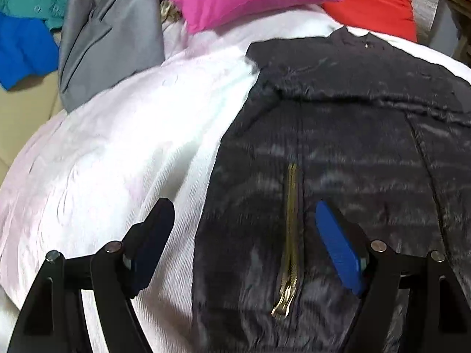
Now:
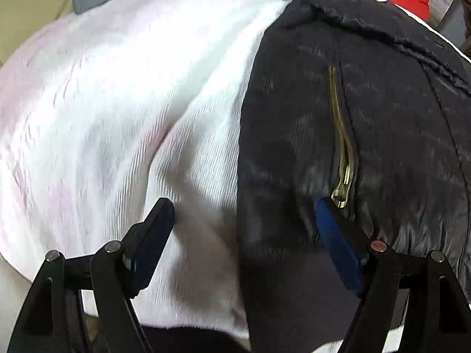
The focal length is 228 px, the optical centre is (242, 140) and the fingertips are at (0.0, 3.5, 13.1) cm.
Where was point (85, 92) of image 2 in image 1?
[81, 208]
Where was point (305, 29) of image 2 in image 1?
[263, 123]
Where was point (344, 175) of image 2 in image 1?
[284, 293]
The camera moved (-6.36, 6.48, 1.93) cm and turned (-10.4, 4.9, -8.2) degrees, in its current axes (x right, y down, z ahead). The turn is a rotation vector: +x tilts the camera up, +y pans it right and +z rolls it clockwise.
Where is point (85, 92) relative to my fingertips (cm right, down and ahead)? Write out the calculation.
In image 1: (81, 208)
Lens distortion: too large to triangulate
Depth ~ 18.7 cm
Right of the camera ~ -15.9 cm
Down from the camera ~ -4.9 cm
Offset = (right, down, depth) - fingertips = (-15.9, -4.9, 18.7) - (0.0, 3.5, 13.1) = (-15.9, -8.4, 5.6) cm
Between the fingers? no
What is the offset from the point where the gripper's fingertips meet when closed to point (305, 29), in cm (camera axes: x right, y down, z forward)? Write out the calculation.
In image 1: (263, 123)
Lens distortion: too large to triangulate
Depth ~ 24.3 cm
Right of the camera ~ 7.5 cm
Down from the camera ~ -13.4 cm
Offset = (right, down, depth) - fingertips = (7.5, -13.4, 24.3) - (0.0, 3.5, 13.1) = (7.5, -16.9, 11.2) cm
Between the fingers? no
